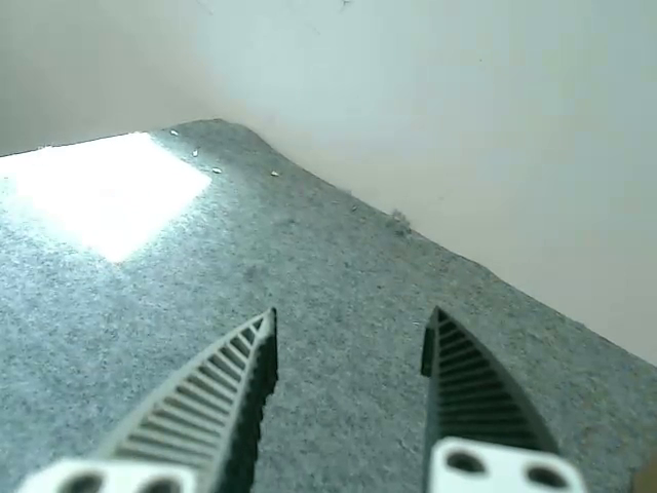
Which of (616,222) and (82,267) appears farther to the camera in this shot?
(616,222)

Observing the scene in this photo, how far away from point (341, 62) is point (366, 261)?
238 millimetres

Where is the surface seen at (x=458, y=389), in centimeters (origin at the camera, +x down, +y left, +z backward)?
(3.1, -2.9, -10.3)

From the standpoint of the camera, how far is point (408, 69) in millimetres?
489

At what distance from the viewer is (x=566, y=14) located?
1.319 ft

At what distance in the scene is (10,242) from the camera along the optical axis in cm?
31.3

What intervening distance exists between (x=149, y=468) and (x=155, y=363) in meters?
0.218

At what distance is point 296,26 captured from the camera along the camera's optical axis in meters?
0.536

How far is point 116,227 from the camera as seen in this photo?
14.25 inches

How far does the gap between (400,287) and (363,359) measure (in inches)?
4.36

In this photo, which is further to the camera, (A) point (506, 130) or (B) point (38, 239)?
(A) point (506, 130)

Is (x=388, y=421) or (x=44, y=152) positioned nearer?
(x=388, y=421)

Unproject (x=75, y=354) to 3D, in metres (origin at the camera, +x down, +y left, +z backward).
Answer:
(0.060, 0.143, -0.263)

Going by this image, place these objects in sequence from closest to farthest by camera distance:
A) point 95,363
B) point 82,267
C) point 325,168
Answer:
point 95,363 → point 82,267 → point 325,168

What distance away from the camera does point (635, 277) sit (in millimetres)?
455

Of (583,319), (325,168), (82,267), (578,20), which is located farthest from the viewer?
(325,168)

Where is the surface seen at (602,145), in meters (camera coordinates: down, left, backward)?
(-0.095, -0.251, -0.425)

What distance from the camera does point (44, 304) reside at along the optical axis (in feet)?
0.927

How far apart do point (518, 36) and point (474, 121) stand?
0.277 feet

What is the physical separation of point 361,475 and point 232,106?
0.506 m

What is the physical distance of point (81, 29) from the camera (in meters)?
0.728

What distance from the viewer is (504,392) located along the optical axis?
9.8 cm

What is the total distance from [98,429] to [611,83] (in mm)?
465
